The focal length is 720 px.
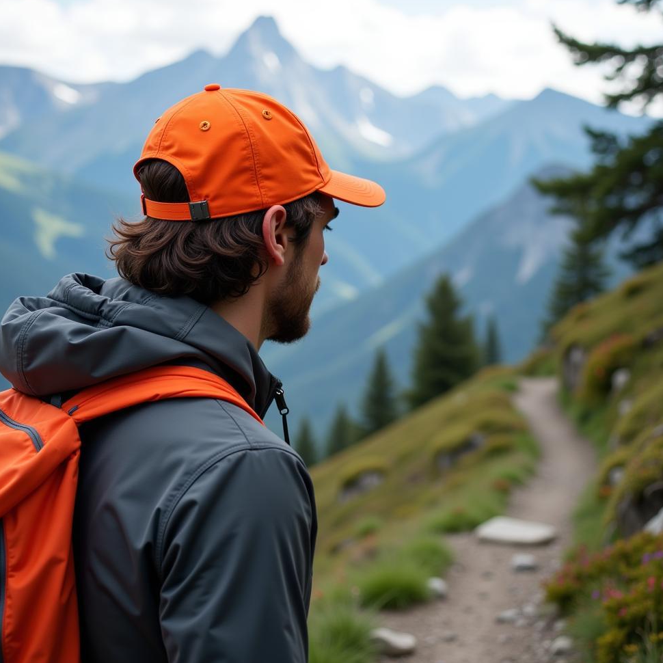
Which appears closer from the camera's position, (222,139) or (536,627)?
(222,139)

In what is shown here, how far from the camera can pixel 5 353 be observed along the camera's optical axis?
6.68ft

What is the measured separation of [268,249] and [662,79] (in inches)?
674

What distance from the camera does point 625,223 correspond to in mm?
17712

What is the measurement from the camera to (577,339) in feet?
69.1

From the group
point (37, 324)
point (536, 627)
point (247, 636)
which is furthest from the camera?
point (536, 627)

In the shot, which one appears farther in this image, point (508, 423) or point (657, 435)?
point (508, 423)

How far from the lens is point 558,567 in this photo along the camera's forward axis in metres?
9.32

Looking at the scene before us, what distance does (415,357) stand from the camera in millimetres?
45261

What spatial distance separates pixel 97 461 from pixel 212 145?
0.98 m

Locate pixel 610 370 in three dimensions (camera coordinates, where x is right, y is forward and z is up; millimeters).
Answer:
(6377, 16456, -882)

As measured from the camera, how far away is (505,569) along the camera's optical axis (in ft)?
31.3

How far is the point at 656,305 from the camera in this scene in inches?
699

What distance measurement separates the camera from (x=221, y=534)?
1.54 m

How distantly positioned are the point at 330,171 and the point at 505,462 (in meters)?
14.8

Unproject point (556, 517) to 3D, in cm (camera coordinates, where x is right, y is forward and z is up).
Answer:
(382, 1226, -316)

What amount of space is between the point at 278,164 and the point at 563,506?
12123mm

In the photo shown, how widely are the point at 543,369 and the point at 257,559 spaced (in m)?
30.3

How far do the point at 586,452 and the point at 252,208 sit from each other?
16.3 metres

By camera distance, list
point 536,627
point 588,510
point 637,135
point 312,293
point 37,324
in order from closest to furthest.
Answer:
point 37,324 → point 312,293 → point 536,627 → point 588,510 → point 637,135

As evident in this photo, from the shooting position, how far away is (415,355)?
44.9 meters

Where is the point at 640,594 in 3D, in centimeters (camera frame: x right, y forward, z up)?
(208, 486, -177)
